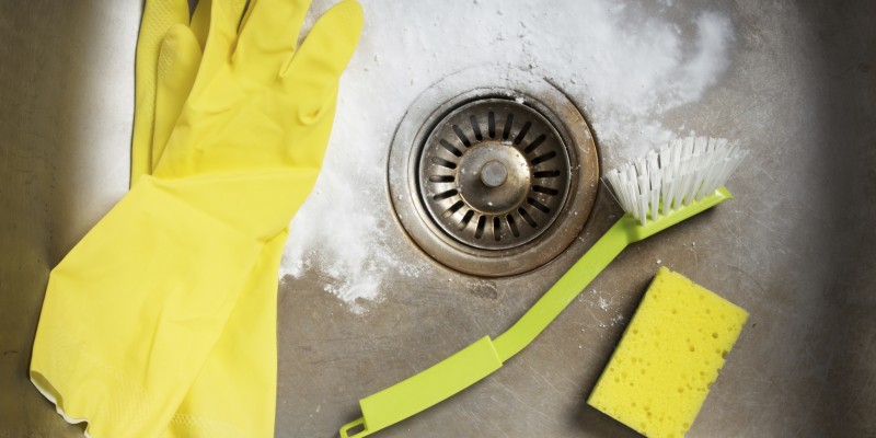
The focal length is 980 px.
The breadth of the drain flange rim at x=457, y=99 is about 11.3 cm.
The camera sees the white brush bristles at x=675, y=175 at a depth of 50.2 cm.
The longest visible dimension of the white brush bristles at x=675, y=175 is 7.0 cm.
